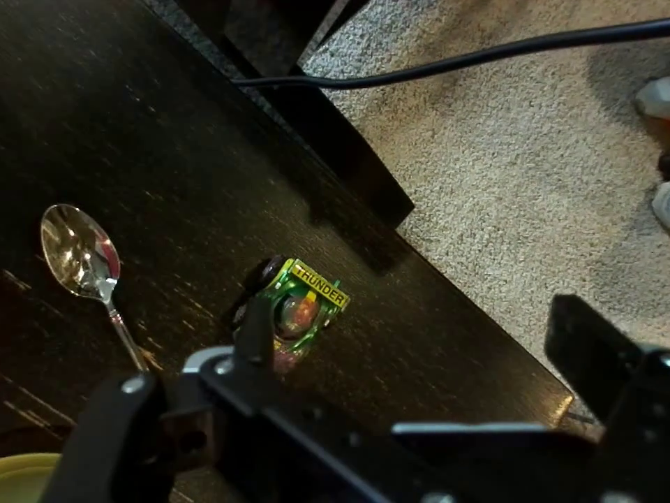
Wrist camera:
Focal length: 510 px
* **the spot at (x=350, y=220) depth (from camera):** 43.1 cm
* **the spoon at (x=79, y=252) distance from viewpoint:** 34.1 cm
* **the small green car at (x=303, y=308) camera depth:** 36.4 cm
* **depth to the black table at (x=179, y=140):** 38.8 cm
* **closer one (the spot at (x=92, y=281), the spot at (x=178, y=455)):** the spot at (x=178, y=455)
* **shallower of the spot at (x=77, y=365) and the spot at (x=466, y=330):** the spot at (x=77, y=365)
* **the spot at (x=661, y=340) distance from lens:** 110.9 cm
